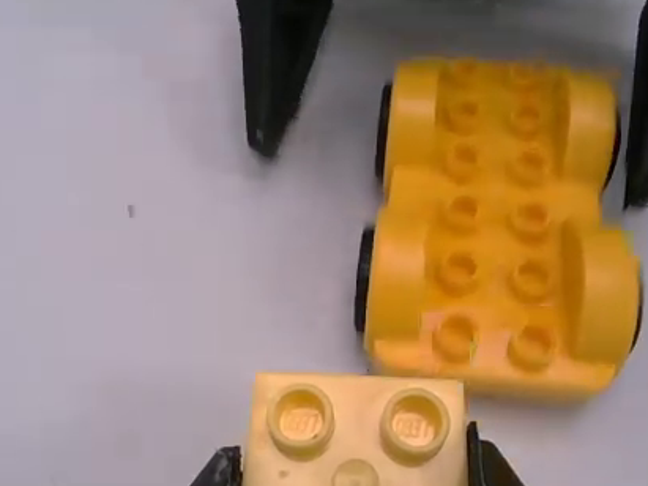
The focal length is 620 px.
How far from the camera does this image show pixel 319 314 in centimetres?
15.9

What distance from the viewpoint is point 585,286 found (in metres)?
0.125

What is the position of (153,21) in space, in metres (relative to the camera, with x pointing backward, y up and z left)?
(-0.226, 0.080, 0.062)

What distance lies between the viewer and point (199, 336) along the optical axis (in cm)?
15.8

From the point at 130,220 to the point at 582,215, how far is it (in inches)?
4.81

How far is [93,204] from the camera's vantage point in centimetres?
18.2

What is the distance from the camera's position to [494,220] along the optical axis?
147mm

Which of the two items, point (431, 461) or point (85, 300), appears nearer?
point (431, 461)

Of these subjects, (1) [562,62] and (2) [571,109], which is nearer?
(2) [571,109]

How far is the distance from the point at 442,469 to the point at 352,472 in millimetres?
13

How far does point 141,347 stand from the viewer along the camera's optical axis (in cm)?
15.7

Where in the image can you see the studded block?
[353, 483]

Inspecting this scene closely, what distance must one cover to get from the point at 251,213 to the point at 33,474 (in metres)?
0.086

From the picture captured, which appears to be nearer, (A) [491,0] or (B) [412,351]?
(B) [412,351]

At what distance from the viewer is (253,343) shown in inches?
6.14

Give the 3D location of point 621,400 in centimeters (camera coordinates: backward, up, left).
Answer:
(-14.3, -3.7, -7.1)

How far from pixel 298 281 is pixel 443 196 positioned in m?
0.044

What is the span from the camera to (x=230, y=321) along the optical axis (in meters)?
0.160
